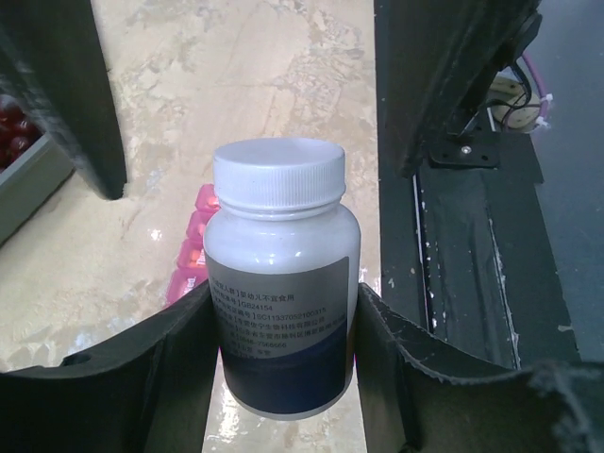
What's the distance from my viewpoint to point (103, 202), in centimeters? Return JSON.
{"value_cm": 35.2}
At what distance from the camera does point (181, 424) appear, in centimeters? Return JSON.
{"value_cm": 9.6}
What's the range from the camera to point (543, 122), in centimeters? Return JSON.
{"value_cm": 40.1}
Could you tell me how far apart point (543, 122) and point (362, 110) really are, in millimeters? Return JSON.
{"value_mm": 198}
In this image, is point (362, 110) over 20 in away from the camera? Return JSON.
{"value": false}
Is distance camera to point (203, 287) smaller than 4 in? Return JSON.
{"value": false}
